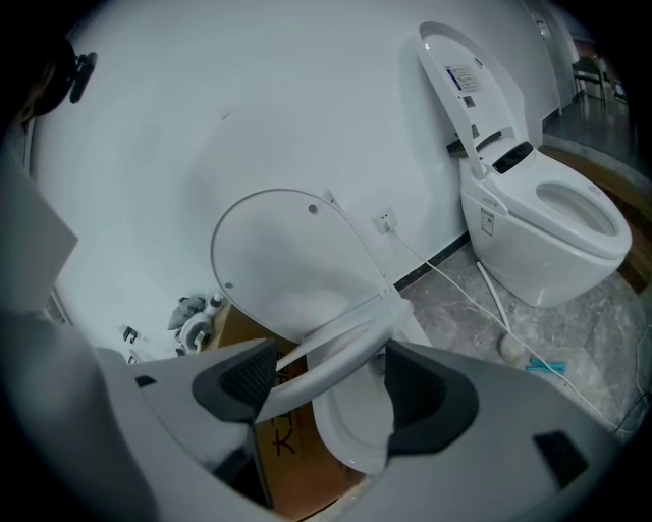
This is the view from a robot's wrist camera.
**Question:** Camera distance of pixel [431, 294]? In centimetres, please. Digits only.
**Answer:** 69.5

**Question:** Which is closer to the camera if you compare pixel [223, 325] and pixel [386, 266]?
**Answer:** pixel [223, 325]

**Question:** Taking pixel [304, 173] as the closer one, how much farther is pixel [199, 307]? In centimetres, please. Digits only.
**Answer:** 14.0

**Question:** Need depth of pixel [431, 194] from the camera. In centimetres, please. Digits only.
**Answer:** 52.8

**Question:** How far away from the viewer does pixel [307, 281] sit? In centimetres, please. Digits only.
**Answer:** 35.5

